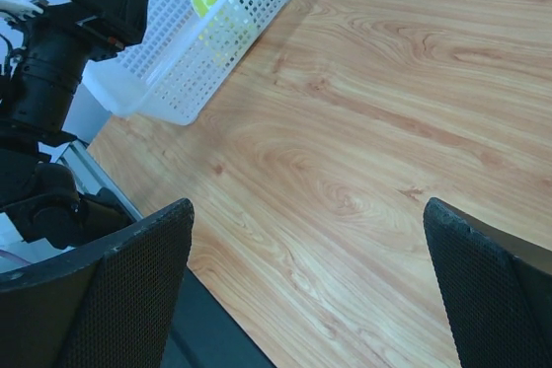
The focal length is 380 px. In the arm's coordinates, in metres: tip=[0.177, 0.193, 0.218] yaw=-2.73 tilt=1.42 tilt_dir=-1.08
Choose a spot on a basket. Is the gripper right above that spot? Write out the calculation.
Basket: at (165, 78)
Spot straight below the gripper: (434, 302)
Offset right in the picture ~ -0.272 m
Offset up in the picture ~ 0.284 m
Picture right, in the arm's axes = (cos(yaw), sin(yaw)) = (cos(-2.73), sin(-2.73)) = (-0.916, -0.400)
Picture up, in the arm's axes = (-sin(yaw), cos(yaw)) = (0.400, -0.916)
Move = offset right * picture right + offset up * picture up = -0.272 * (-0.916, -0.400) + 0.284 * (0.400, -0.916) = (0.363, -0.151) m
Target = tip + move = (0.177, 0.193) + (0.363, -0.151) = (0.540, 0.042) m
Length of the move = sqrt(0.363**2 + (-0.151)**2) = 0.393 m
Lined up (within 0.02 m)? 0.393 >= 0.02, so no
